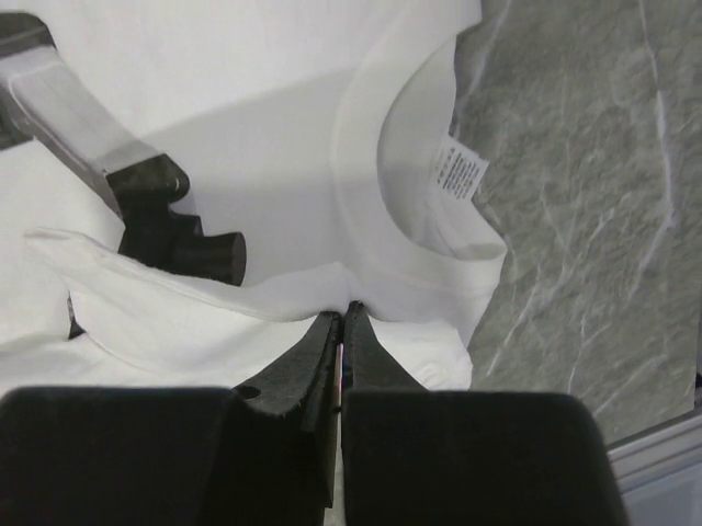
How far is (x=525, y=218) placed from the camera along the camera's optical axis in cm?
29.1

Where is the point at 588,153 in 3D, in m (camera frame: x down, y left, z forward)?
(-0.070, -0.150, 0.281)

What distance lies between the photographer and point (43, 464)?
3.0 centimetres

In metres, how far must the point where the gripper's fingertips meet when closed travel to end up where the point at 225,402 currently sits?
0.12

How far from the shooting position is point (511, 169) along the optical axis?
0.902 feet

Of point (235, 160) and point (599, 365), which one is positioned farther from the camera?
point (599, 365)

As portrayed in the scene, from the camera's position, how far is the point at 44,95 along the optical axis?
0.693 feet

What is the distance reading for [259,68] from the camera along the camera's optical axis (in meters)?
0.23

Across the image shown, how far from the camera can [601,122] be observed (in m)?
0.27

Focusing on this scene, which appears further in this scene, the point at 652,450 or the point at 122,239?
the point at 652,450

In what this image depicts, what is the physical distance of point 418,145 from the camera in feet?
0.83

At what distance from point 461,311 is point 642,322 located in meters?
0.17

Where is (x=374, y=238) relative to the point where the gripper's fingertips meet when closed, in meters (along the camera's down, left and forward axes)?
(-0.032, -0.014, 0.119)

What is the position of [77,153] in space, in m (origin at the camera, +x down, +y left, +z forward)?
(-0.056, 0.148, 0.223)

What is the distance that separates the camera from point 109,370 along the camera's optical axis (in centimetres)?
24.9

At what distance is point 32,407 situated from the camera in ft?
0.11

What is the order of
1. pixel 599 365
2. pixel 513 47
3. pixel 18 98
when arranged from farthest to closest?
pixel 599 365 > pixel 513 47 > pixel 18 98

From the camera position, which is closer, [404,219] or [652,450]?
[404,219]

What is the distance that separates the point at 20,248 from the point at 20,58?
0.322 ft

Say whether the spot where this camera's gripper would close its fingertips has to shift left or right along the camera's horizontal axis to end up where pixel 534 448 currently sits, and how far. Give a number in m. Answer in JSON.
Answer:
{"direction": "right", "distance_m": 0.018}

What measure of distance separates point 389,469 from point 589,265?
0.33 meters

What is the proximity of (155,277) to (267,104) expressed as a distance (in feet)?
0.35

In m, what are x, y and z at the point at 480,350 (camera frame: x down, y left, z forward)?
(0.068, -0.092, 0.328)

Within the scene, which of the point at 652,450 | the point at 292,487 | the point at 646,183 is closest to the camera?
the point at 292,487

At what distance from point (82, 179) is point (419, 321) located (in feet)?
0.69

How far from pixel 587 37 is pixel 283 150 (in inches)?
7.51

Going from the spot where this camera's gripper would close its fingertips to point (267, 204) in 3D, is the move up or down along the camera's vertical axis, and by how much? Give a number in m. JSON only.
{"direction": "up", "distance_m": 0.051}
